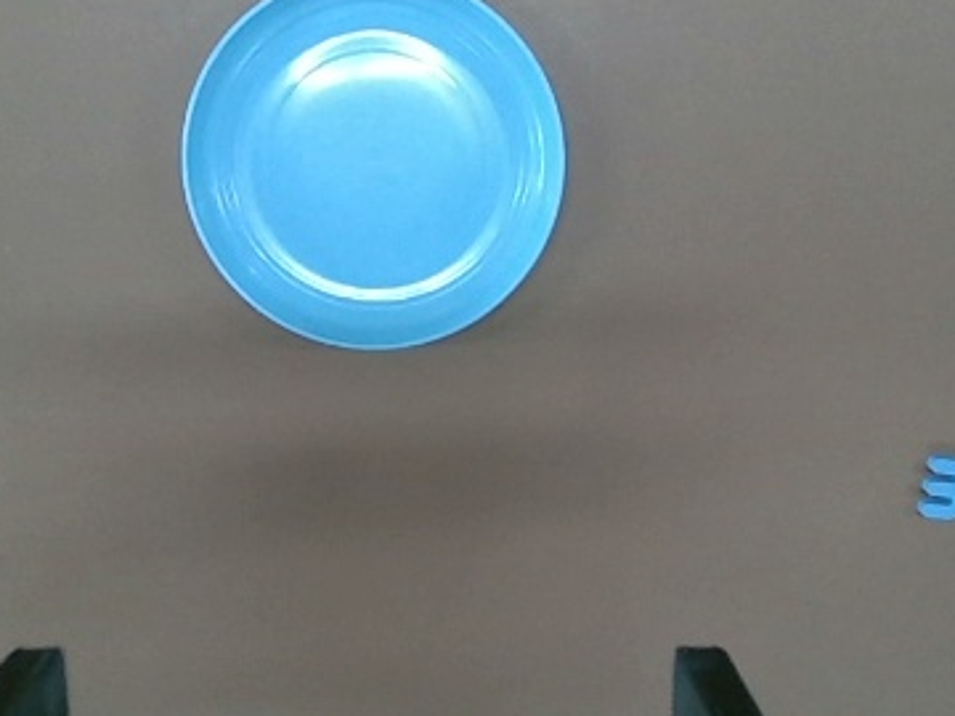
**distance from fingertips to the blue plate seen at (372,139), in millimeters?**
approx. 409 mm

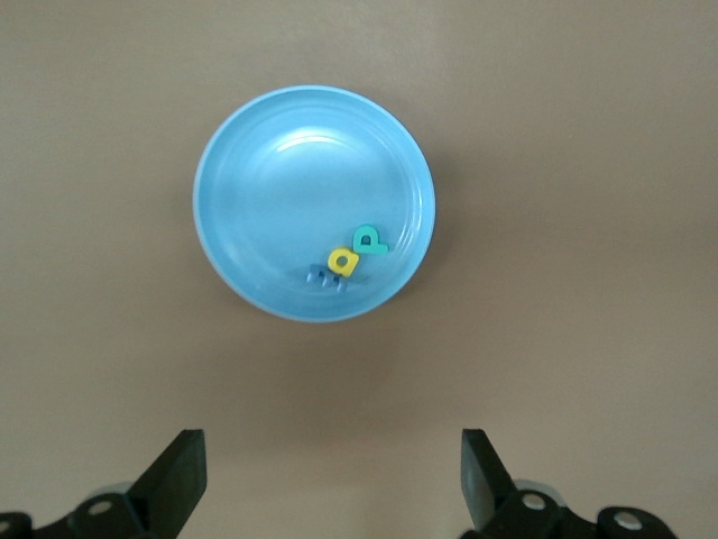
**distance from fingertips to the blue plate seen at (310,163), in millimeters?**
approx. 254 mm

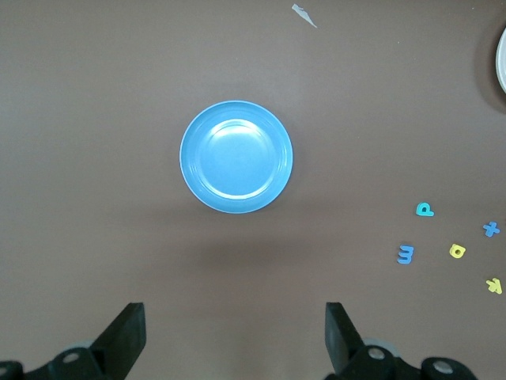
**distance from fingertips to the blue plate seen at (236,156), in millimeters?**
approx. 412 mm

